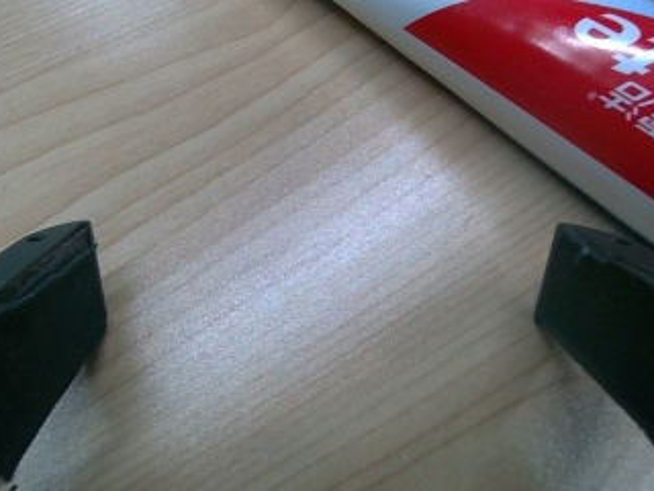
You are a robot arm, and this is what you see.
[request] What's the camera depth reading for the tube near [577, 93]? Answer in mm.
[reply] The tube near [577, 93] appears at a camera distance of 96 mm.
[request] The surface at [411, 93] further away than the surface at [258, 369]? Yes or no?
[reply] yes
[request] Can you tell how far the surface at [39, 80] is from the camera? Answer in mm.
[reply] From where the picture was taken, the surface at [39, 80] is about 114 mm away.
